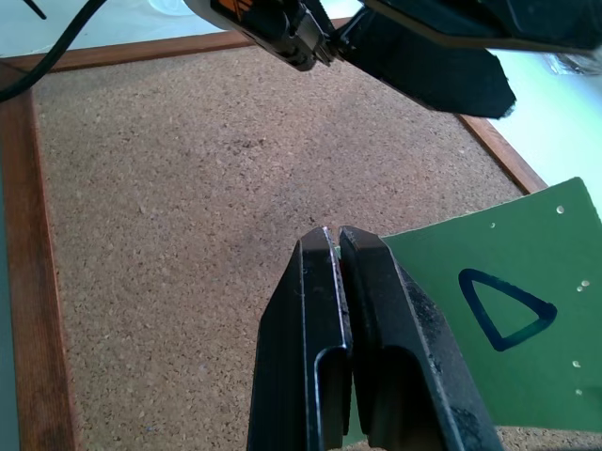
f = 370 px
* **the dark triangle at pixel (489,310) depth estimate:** 4 inches
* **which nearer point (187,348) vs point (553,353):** point (553,353)
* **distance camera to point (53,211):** 7 inches
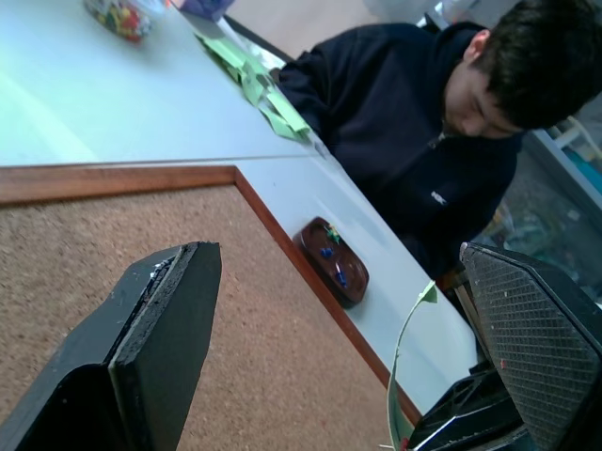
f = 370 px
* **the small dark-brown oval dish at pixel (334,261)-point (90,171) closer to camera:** point (90,171)
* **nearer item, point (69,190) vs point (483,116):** point (69,190)
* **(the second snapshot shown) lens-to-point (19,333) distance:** 5 inches
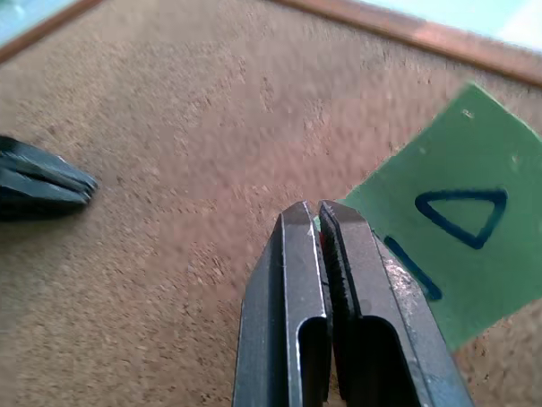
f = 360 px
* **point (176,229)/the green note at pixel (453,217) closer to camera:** the green note at pixel (453,217)
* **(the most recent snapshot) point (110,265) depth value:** 5 inches
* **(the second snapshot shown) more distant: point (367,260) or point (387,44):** point (387,44)
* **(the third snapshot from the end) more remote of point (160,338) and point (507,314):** point (160,338)
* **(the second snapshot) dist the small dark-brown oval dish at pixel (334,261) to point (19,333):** 10 inches
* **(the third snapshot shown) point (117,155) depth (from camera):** 6 inches
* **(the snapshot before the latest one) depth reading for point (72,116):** 9 inches
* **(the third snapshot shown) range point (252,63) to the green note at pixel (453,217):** 5 inches
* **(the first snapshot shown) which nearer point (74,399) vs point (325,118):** point (74,399)
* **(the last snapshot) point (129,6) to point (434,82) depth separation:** 3 inches
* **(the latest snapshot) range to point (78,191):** 6 inches
